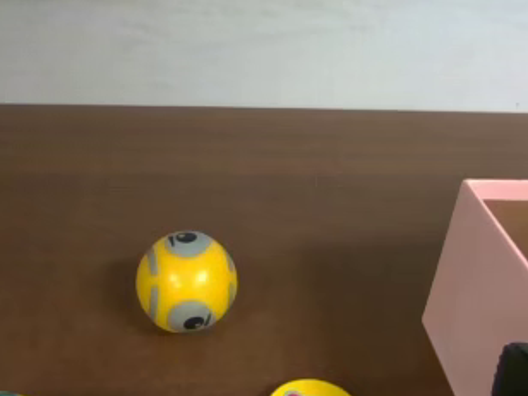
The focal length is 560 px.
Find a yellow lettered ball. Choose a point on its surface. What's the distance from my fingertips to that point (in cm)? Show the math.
Where the fingertips would meet: pixel (229, 376), depth: about 9.5 cm
Yellow lettered ball: pixel (186, 280), depth: about 30.5 cm
Forward = object depth - fingertip depth = 30.5 - 9.5 = 21.0 cm
Right of the fingertips: about -2.6 cm
Down from the fingertips: about 2.1 cm
Total distance = sqrt(forward^2 + right^2 + down^2) = sqrt(21.0^2 + (-2.6)^2 + 2.1^2) = 21.3 cm
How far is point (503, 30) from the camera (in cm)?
59.8
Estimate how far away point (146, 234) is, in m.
0.415
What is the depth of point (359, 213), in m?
0.453
